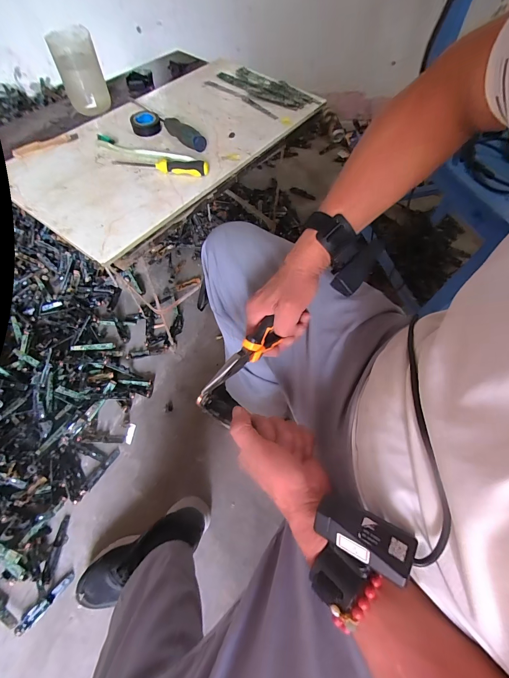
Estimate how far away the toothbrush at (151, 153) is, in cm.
52.8
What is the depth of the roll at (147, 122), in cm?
53.7
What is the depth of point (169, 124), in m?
0.552
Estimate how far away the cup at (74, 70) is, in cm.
57.4
